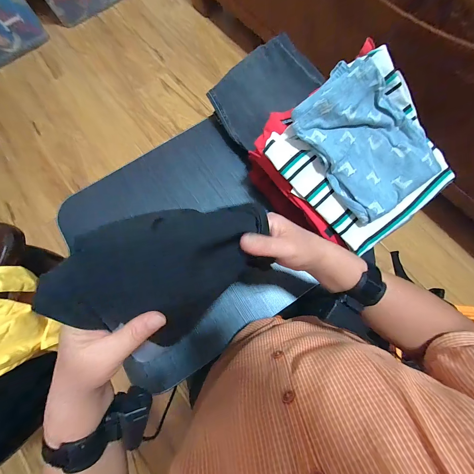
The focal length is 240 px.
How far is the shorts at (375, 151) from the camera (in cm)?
36.5
